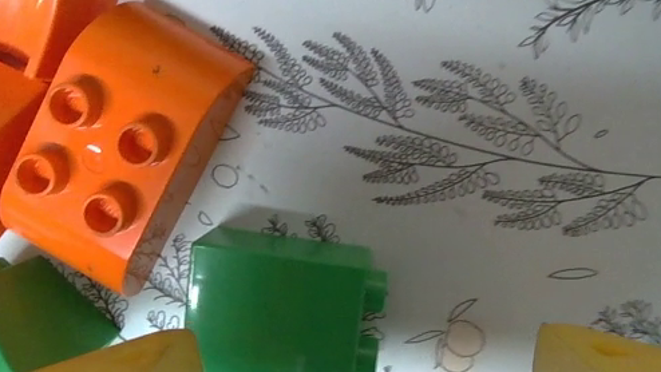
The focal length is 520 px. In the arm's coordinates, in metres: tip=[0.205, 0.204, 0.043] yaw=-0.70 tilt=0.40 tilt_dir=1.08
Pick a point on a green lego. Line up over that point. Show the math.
Green lego: at (278, 305)
Spot straight below the gripper: (373, 316)
Gap right in the image ≈ -0.020 m
Gap up in the image ≈ 0.003 m
Image right, in the arm's axes = (cos(yaw), sin(yaw)) = (cos(-0.70), sin(-0.70)) = (0.765, -0.644)
Image up, in the arm's axes = (-sin(yaw), cos(yaw)) = (0.644, 0.765)
Move = gap right · image right + gap up · image up = -0.020 · (0.765, -0.644) + 0.003 · (0.644, 0.765) = (-0.013, 0.015) m
New position = tip + move = (0.205, 0.204) + (-0.013, 0.015) = (0.192, 0.219) m
Distance to move = √((-0.013)² + 0.015²) = 0.01985 m
Lined up before the move (within 0.02 m)? 0.01985 < 0.02, so yes
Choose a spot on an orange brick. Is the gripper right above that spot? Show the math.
Orange brick: at (141, 99)
Spot straight below the gripper: (373, 316)
Gap right in the image ≈ -0.046 m
Gap up in the image ≈ 0.046 m
Image right, in the arm's axes = (cos(yaw), sin(yaw)) = (cos(-0.70), sin(-0.70)) = (0.765, -0.644)
Image up, in the arm's axes = (-sin(yaw), cos(yaw)) = (0.644, 0.765)
Move = gap right · image right + gap up · image up = -0.046 · (0.765, -0.644) + 0.046 · (0.644, 0.765) = (-0.006, 0.065) m
New position = tip + move = (0.205, 0.204) + (-0.006, 0.065) = (0.199, 0.269) m
Distance to move = √((-0.006)² + 0.065²) = 0.065 m
Lined up (within 0.02 m)? 0.065 ≥ 0.02, so no
